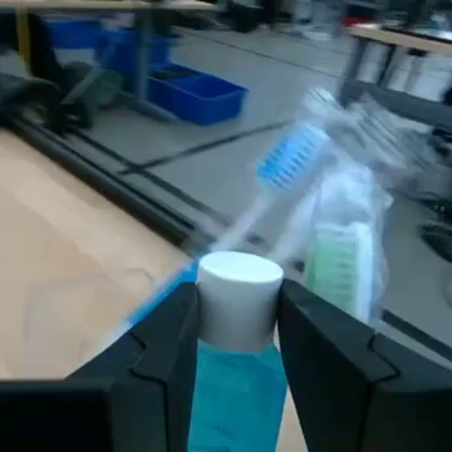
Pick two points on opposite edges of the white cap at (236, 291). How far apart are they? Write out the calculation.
Real size ≈ 2.5 cm
Edges: (227, 350), (243, 254)
Size in the image = √((243 − 227)² + (350 − 254)²) = 97 px
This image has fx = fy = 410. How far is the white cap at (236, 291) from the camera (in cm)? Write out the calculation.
Depth = focal length × real size ÷ size in the image = 410 × 2.5 ÷ 97 = 10.6 cm
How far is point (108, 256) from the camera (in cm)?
32.7
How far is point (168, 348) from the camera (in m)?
0.068
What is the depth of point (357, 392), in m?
0.062
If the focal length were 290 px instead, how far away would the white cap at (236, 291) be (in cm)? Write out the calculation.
Depth = focal length × real size ÷ size in the image = 290 × 2.5 ÷ 97 = 7.5 cm
